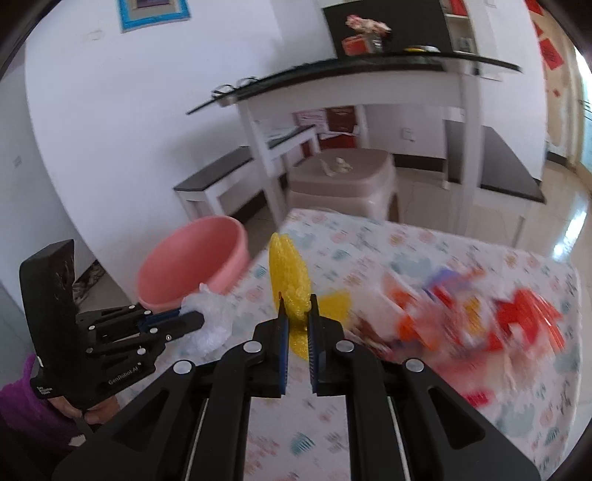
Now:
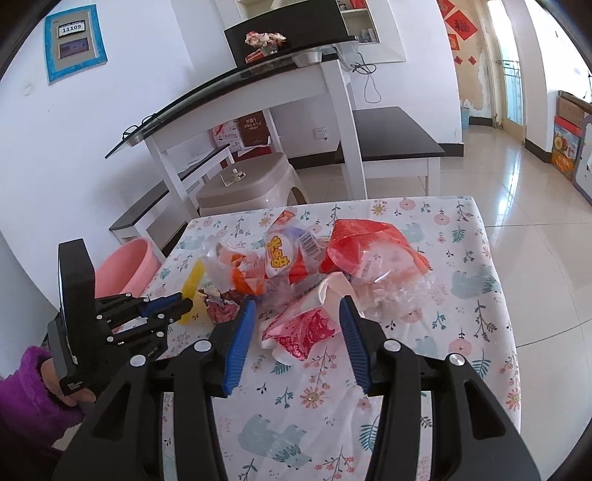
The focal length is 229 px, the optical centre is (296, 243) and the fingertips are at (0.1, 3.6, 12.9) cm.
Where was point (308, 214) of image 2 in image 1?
[447, 247]
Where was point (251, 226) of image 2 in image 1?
[379, 241]
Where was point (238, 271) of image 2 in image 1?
[408, 317]
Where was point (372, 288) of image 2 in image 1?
[524, 360]
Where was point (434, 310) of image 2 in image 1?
[540, 380]
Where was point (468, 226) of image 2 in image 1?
[573, 301]
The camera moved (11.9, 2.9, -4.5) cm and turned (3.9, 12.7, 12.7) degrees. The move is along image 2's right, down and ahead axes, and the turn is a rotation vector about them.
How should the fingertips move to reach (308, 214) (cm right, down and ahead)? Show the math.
Match in image 1: (447, 247)
Lens distortion: too large to triangulate
Depth ≈ 34.7 cm
Right of the camera = (x − centre x) × depth / focal length = (308 − 296) × 34.7 / 229 = 1.8 cm
Down from the camera = (y − centre y) × depth / focal length = (214 − 243) × 34.7 / 229 = -4.4 cm
Offset = (right, down, depth) − fingertips = (1.8, -4.4, 34.7) − (0.1, 3.6, 12.9) = (1.7, -8.0, 21.8) cm
Would closing now pinch that exact spot? no
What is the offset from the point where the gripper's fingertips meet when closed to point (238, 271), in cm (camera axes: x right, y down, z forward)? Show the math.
Match in image 1: (408, 317)
Lens distortion: too large to triangulate
Depth ≈ 20.9 cm
Right of the camera = (x − centre x) × depth / focal length = (238 − 296) × 20.9 / 229 = -5.3 cm
Down from the camera = (y − centre y) × depth / focal length = (271 − 243) × 20.9 / 229 = 2.6 cm
Offset = (right, down, depth) − fingertips = (-5.3, 2.6, 20.9) − (0.1, 3.6, 12.9) = (-5.4, -1.0, 8.0) cm
Would closing now pinch that exact spot? no
